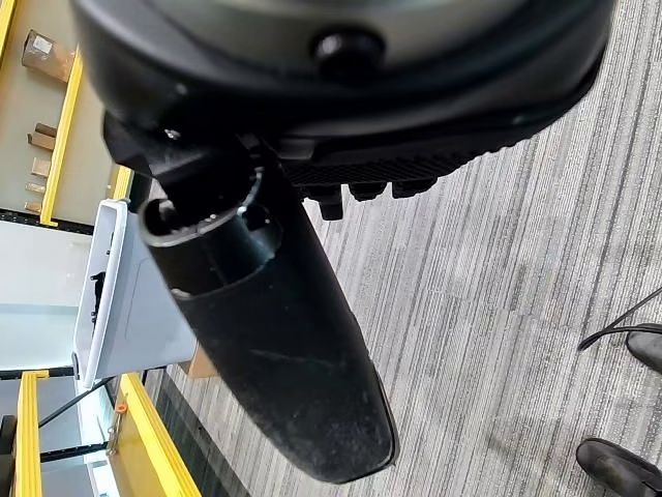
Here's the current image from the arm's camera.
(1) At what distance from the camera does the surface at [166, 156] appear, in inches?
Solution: 2.6
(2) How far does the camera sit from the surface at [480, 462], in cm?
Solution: 59.2
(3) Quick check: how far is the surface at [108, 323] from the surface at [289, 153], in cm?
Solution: 103.5
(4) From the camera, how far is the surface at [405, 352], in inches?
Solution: 28.7
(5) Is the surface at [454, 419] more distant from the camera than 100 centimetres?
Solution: no
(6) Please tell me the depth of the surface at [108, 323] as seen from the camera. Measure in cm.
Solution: 88.0
